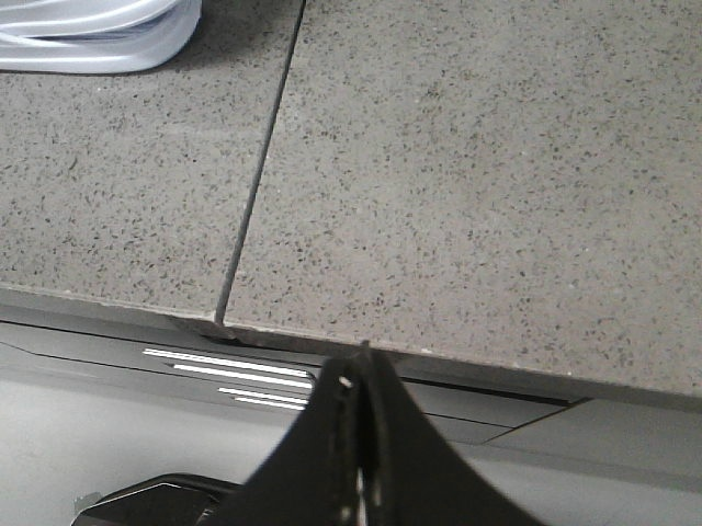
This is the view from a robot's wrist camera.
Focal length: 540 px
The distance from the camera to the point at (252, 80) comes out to 307 mm.
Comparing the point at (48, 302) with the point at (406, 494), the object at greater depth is the point at (48, 302).
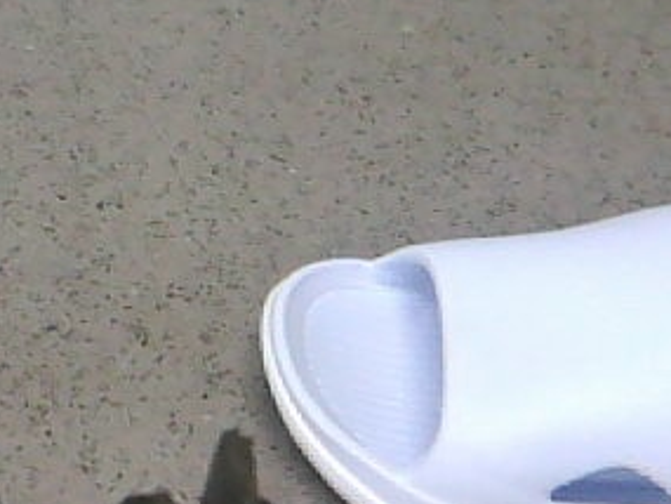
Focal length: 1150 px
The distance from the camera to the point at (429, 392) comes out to 325 mm.
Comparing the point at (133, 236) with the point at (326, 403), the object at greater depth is the point at (133, 236).
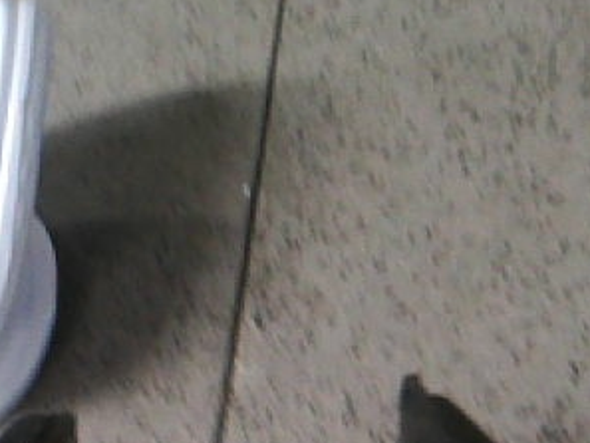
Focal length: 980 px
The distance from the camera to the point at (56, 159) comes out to 327 mm.
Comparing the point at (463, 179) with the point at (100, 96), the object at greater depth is the point at (100, 96).
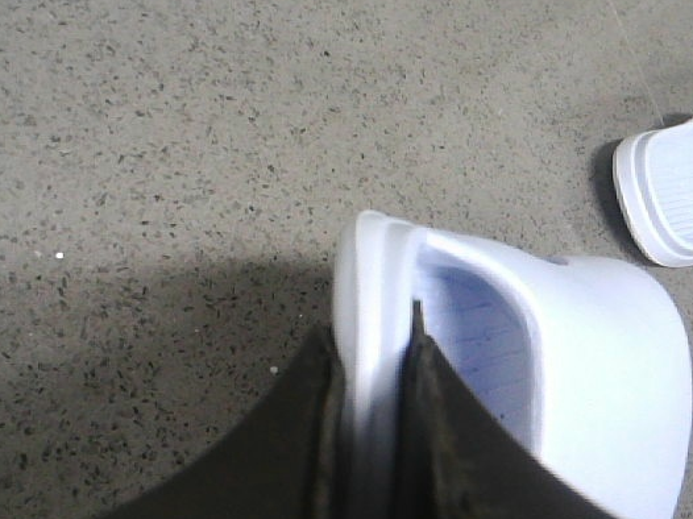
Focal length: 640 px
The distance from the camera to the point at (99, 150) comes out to 236 mm.
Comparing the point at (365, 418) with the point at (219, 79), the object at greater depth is the point at (219, 79).
